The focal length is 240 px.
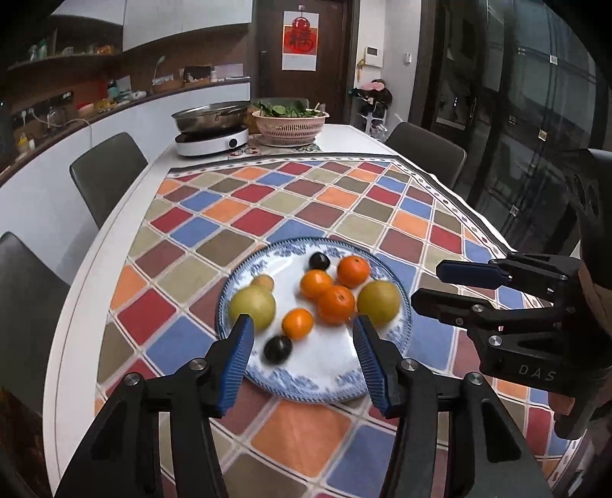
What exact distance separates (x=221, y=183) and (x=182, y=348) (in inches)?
15.19

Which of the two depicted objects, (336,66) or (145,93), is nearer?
(145,93)

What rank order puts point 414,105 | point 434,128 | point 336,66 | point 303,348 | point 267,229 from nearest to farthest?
point 303,348, point 267,229, point 414,105, point 434,128, point 336,66

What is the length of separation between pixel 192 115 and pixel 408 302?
709 millimetres

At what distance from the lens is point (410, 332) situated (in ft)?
0.745

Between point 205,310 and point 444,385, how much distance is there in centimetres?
25.1

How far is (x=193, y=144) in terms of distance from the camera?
1.888 ft

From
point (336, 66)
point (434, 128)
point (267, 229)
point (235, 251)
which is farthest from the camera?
point (336, 66)

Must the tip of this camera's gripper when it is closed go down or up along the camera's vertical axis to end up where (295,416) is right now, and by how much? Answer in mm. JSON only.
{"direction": "down", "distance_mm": 104}

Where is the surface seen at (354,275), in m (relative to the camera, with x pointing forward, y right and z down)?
(0.269, 0.059, 0.017)

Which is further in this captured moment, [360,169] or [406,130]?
[406,130]

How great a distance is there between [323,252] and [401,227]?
0.561ft

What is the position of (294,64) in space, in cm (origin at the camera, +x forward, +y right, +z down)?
(164.3, -8.2, -183.9)

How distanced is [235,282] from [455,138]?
237.2 centimetres

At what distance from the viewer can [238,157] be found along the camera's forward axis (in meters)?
0.618

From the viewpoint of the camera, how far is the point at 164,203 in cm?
42.7

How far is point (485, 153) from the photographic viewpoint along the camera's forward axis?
1015 mm

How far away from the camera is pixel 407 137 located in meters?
0.749

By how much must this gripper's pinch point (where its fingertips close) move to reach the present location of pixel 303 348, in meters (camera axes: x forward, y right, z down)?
(0.095, 0.001, 0.053)

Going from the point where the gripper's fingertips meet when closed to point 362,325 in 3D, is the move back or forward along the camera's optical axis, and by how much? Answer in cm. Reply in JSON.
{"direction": "back", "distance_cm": 1.9}

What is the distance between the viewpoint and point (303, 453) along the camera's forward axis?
15.2cm

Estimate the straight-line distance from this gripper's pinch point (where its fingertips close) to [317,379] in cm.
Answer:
9.9

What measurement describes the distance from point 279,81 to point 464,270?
2.347 metres

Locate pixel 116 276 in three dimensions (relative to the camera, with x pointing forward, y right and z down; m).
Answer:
(0.278, -0.289, 0.025)

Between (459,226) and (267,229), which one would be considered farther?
(459,226)

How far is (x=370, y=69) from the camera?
1632 mm

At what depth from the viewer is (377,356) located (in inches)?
3.40
